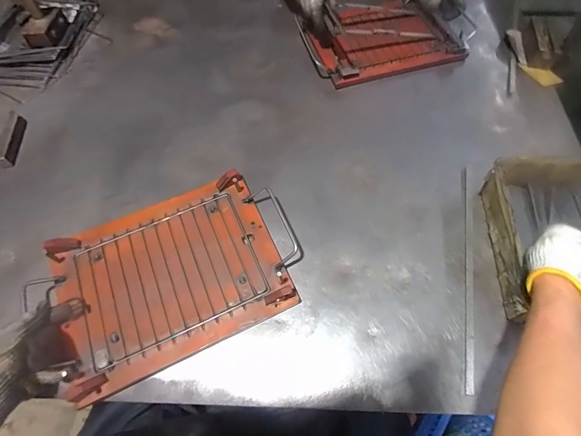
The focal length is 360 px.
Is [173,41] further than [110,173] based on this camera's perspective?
Yes

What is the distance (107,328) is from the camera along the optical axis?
50.7cm

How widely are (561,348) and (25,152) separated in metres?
0.850

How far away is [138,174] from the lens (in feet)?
2.106

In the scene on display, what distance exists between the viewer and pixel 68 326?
511mm

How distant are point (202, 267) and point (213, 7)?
0.694 metres

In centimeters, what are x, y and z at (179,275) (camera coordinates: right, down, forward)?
(-16.0, 8.4, 53.9)

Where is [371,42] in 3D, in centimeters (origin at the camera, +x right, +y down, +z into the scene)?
(17.6, -37.6, 75.4)

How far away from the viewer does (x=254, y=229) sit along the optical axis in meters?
0.562

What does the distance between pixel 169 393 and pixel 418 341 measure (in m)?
0.332

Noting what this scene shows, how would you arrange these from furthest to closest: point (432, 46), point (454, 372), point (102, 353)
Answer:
point (432, 46) > point (102, 353) > point (454, 372)

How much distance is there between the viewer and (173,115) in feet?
2.389

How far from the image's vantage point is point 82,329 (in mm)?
513

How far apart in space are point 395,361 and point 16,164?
28.36 inches

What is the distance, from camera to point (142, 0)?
973 millimetres

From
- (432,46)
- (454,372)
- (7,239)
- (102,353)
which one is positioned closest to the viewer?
(454,372)

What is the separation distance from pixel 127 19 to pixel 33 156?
46.0cm

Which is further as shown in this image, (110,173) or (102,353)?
(110,173)

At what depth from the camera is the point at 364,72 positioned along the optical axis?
722mm

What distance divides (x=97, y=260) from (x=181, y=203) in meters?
0.145

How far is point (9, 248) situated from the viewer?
59.3 cm

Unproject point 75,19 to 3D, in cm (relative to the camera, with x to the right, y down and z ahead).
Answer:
(-51.1, -47.5, 90.0)

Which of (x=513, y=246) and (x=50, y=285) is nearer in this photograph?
(x=513, y=246)
